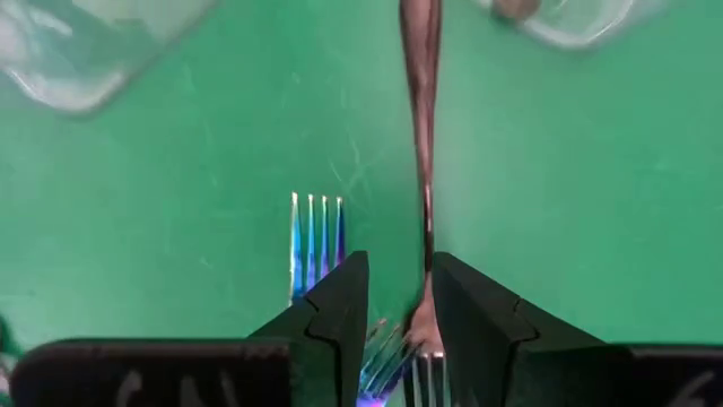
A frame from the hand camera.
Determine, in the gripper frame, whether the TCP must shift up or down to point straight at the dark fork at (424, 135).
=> Up.
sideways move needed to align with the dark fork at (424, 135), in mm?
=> 19 mm to the right.
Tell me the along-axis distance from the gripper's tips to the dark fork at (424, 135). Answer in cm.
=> Around 8.5 cm.
